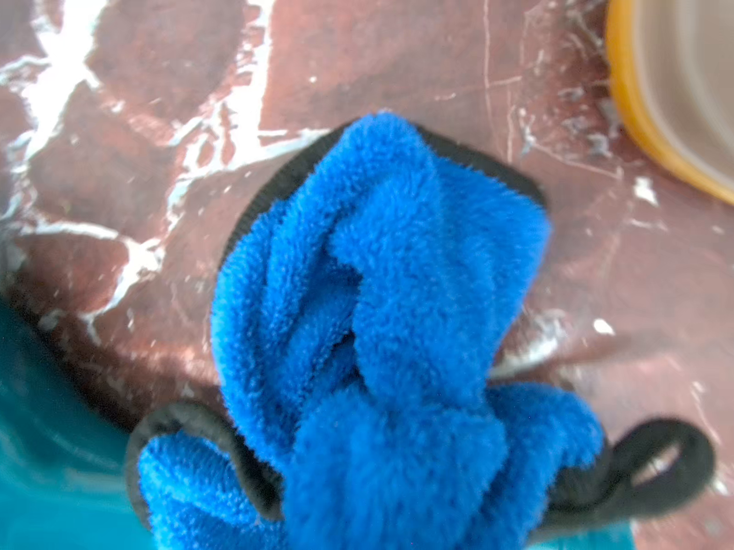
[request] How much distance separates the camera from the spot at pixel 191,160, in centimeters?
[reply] I'd say 11.8 centimeters.
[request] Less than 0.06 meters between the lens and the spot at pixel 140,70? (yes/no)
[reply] no
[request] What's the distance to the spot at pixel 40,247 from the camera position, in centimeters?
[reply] Depth: 14.8 centimeters.
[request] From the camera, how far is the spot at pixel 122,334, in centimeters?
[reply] It's about 15.1 centimeters away.
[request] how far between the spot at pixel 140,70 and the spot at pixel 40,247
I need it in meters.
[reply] Roughly 0.097 meters.
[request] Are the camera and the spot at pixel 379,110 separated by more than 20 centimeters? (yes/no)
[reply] no
